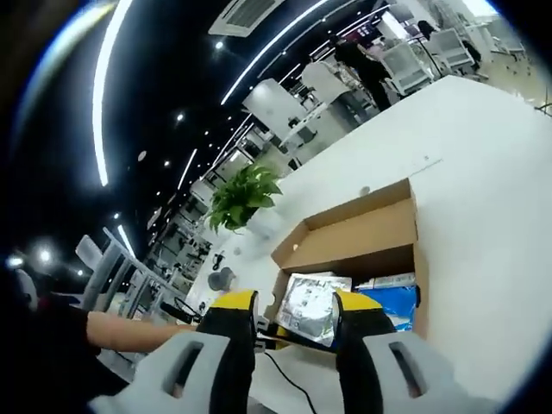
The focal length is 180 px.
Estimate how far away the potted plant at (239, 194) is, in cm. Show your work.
Actual span ≈ 17.0 cm
Edges: (229, 180), (253, 214)
Span in the image = sqrt((253 - 229)^2 + (214 - 180)^2) = 42 px
Distance = focal length * actual span / span in the image = 180 * 17.0 / 42 = 72.9 cm
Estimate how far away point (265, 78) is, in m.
4.43
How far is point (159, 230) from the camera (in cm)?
484.1
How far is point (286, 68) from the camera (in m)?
4.57
